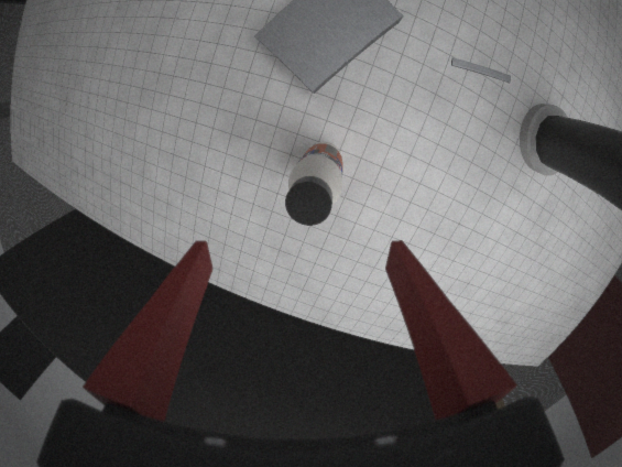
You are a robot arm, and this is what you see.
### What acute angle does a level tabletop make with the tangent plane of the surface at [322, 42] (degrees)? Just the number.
0

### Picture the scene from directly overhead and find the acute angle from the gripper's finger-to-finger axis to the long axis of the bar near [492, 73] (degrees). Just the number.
3

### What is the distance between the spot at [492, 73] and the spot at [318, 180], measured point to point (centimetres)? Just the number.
24.6

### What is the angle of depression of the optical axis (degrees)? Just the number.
61

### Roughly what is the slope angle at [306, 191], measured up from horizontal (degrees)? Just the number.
0

